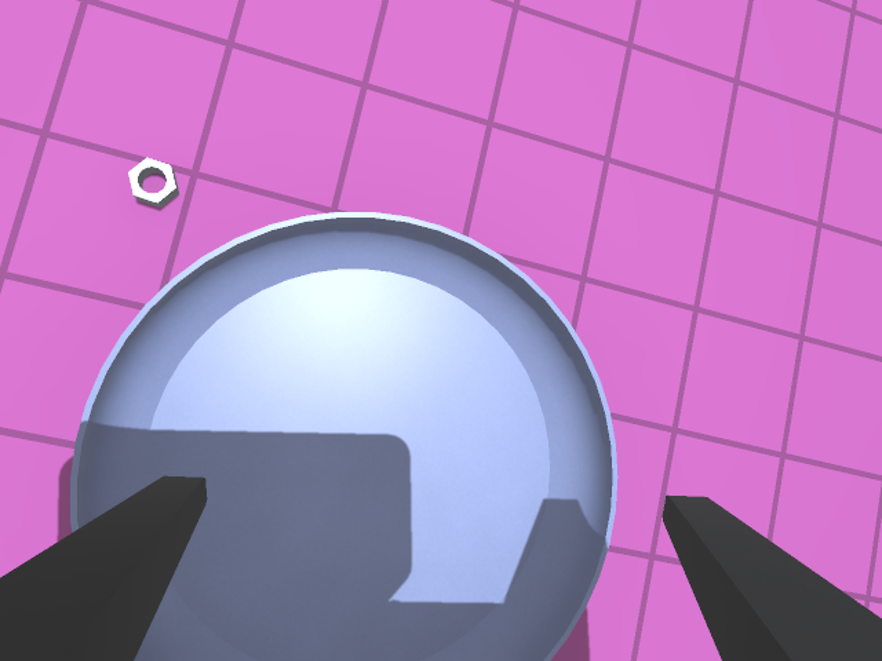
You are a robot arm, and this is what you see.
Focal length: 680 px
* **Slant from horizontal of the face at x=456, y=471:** 0 deg
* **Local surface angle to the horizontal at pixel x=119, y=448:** 51 deg
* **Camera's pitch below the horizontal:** 78 deg
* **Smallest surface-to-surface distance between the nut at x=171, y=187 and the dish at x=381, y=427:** 23 millimeters
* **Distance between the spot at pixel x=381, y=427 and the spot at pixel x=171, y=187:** 76 millimeters
